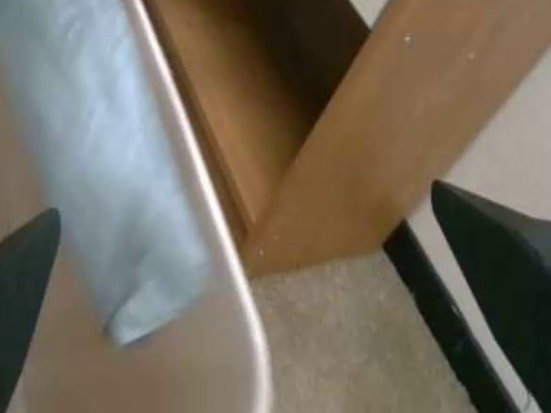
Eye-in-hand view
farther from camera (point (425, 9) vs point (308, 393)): point (308, 393)
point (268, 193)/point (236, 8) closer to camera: point (268, 193)
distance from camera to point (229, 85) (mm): 631
